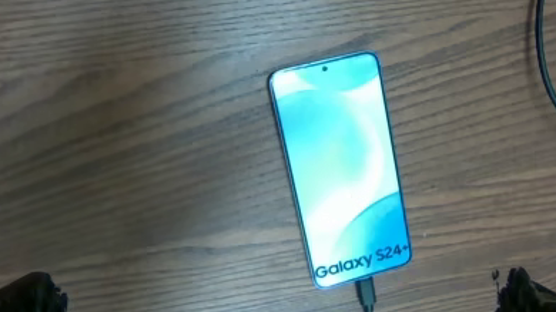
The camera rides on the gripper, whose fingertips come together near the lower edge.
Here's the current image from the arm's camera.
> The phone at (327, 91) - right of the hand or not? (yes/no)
Yes
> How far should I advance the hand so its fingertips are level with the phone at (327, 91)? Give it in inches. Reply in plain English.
The phone at (327, 91) lies ahead of the gripper tips, along the gripper axis, by 8.5 inches.
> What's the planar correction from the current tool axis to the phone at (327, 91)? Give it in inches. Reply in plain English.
The alignment correction needed for the phone at (327, 91) in the gripper's own frame is 1.1 inches to the right and 1.4 inches down.
